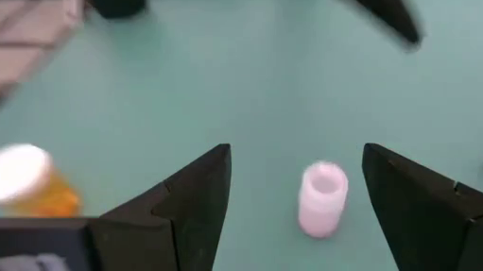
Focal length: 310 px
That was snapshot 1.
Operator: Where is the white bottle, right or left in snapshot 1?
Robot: right
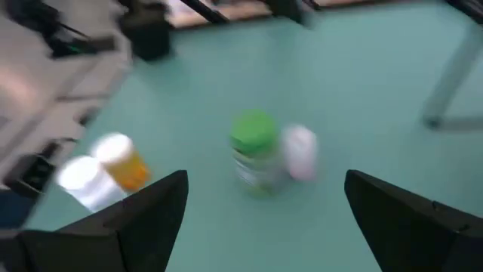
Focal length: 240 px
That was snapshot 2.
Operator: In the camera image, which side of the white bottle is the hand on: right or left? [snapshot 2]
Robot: right
